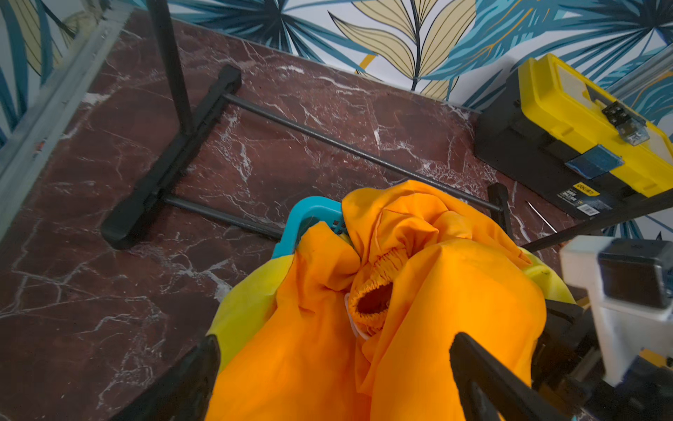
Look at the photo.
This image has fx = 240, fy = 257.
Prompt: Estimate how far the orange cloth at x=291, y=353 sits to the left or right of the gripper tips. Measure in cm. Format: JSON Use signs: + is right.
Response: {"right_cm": -3.6}

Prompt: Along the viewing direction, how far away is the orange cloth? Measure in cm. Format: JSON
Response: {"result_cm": 18.8}

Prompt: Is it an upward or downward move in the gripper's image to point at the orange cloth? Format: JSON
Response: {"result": "down"}

